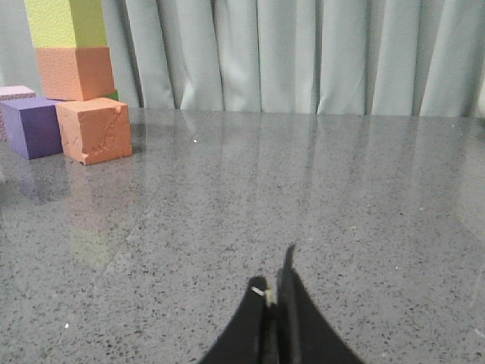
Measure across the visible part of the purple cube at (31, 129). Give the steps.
Real size ≈ 7.4 cm
Edge pixels: (28, 98), (34, 157)
Size in the image = √((34 − 28)² + (157 − 98)²) = 59 px
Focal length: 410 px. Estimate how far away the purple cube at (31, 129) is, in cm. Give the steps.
Depth = focal length × real size ÷ size in the image = 410 × 7.4 ÷ 59 = 51.4 cm
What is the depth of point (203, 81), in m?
0.75
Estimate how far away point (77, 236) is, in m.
0.33
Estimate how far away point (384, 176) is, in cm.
47.5
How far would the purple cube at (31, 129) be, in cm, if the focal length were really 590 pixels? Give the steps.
Depth = focal length × real size ÷ size in the image = 590 × 7.4 ÷ 59 = 74.0 cm
